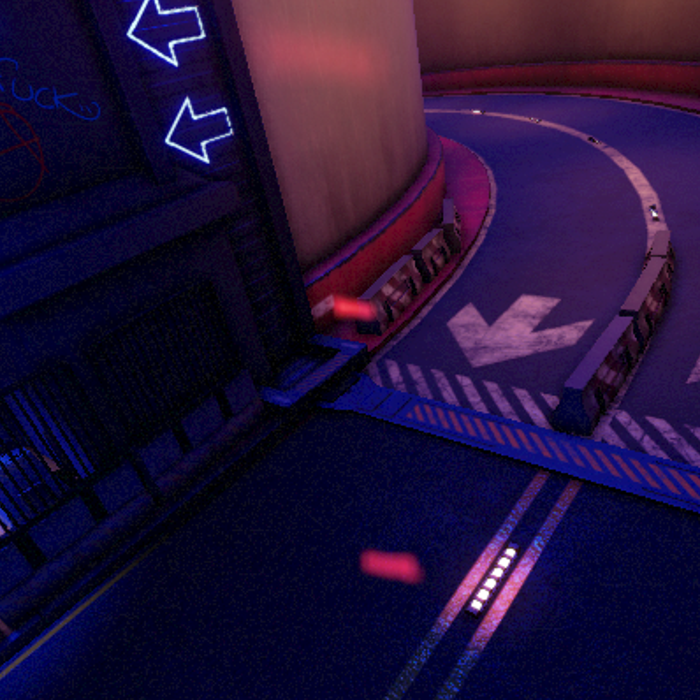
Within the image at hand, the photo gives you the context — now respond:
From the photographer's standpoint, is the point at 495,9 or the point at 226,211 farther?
the point at 495,9

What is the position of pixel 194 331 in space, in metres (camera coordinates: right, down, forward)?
(-2.53, -0.24, 9.43)

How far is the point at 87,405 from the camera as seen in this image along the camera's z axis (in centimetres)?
802

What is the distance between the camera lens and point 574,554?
22.4 feet

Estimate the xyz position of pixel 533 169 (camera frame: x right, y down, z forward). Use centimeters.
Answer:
(729, -693, 2299)

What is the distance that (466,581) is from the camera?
6798 millimetres

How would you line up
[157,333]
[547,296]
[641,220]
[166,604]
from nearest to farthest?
[166,604]
[157,333]
[547,296]
[641,220]

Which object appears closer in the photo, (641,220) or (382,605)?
(382,605)

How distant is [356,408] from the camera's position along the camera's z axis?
34.7 feet

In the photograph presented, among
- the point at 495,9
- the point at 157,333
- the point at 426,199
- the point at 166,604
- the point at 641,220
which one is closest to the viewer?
the point at 166,604

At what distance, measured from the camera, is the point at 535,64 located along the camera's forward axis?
1584 inches

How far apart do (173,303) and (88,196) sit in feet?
6.26

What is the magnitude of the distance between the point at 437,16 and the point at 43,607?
49.6 meters

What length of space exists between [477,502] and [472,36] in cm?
4519

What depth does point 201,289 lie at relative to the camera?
372 inches

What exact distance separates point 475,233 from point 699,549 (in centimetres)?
1250

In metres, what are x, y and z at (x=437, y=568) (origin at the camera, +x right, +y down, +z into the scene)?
(1.15, 2.90, 7.06)

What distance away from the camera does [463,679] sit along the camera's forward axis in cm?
569

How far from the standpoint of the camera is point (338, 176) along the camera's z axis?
14.4m

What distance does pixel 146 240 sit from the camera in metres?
8.98

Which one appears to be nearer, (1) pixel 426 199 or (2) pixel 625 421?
(2) pixel 625 421

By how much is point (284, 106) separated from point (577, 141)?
17744 mm

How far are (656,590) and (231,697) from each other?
510 cm
